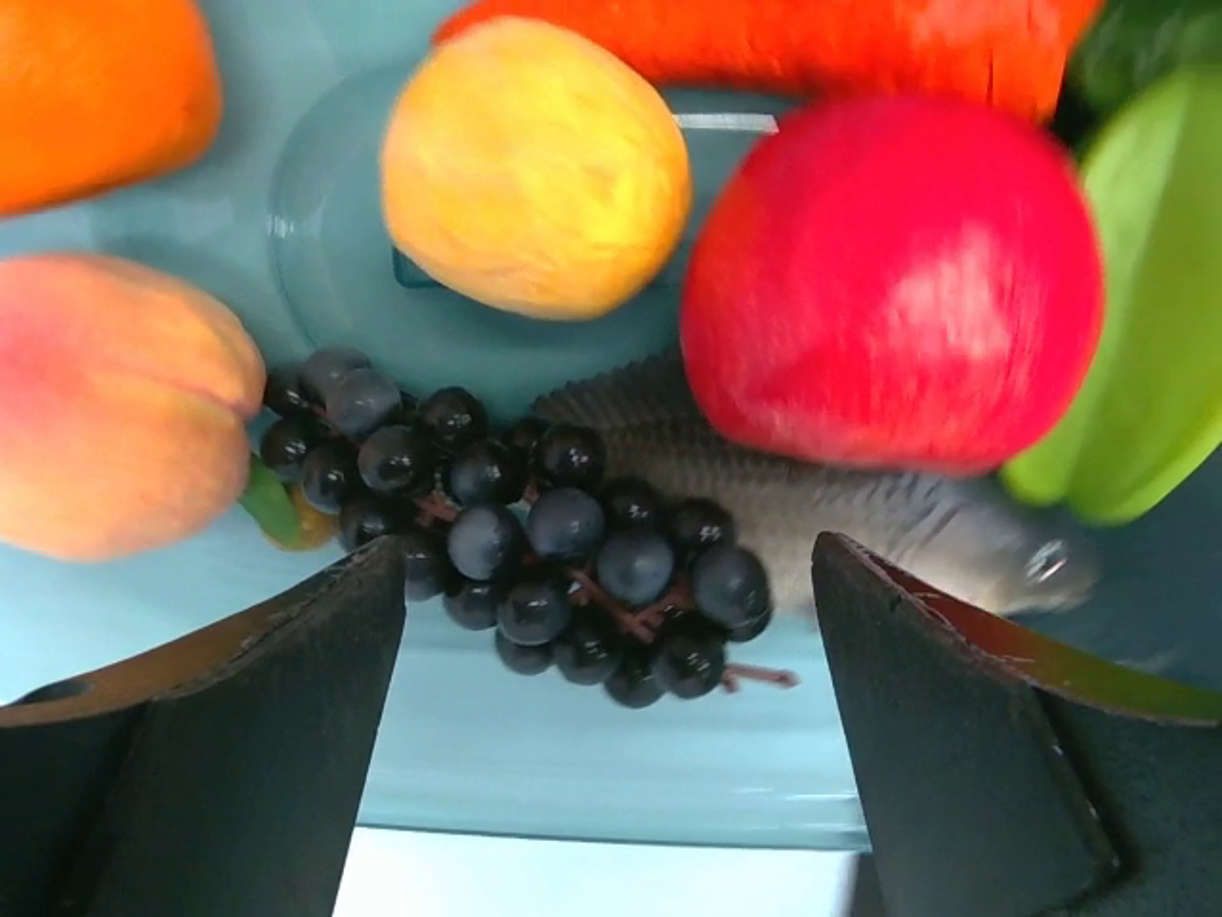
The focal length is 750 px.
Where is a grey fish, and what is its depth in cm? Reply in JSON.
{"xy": [879, 505], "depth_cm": 18.5}
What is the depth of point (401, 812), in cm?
27.7
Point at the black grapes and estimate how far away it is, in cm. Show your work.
Location: (526, 526)
Opposite edges: (477, 632), (547, 422)
Apparent size = √((547 − 477)² + (632 − 422)²) = 221 px
True size ≈ 5.6 cm
Distance from the camera = focal length × true size ÷ apparent size = 750 × 5.6 ÷ 221 = 19.0 cm
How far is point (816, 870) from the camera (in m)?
0.281
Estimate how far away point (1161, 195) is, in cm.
15.6
